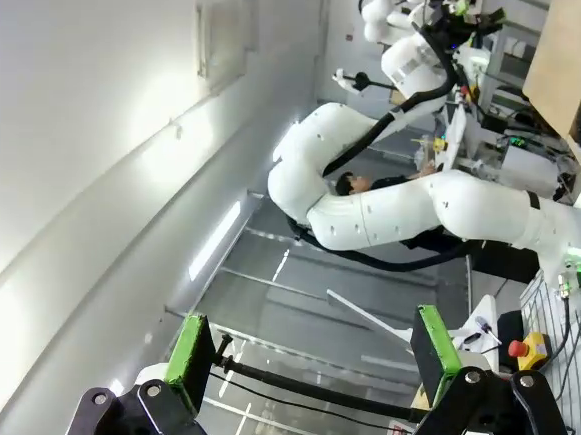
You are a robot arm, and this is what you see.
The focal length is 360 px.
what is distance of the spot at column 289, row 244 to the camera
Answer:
About 409.8 centimetres
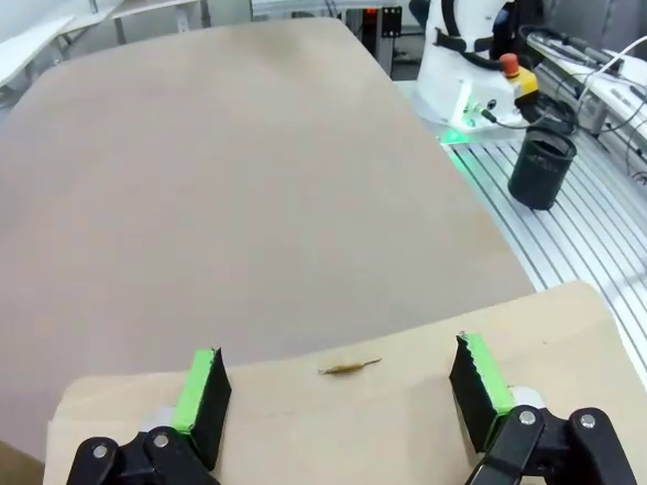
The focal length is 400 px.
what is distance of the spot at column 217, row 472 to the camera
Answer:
About 10.9 centimetres
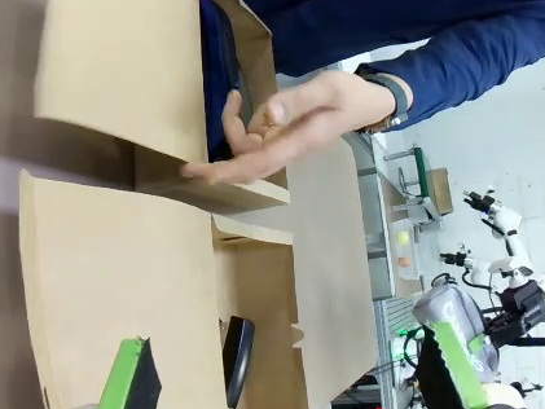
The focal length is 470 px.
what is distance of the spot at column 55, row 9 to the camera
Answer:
About 24.9 centimetres
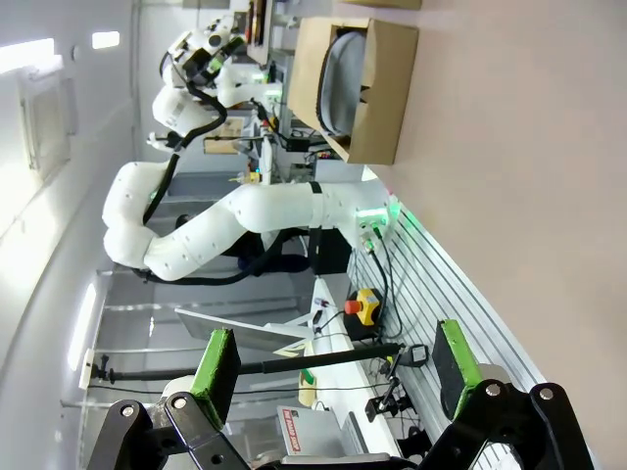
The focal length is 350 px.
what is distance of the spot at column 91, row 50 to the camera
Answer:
About 288.3 centimetres
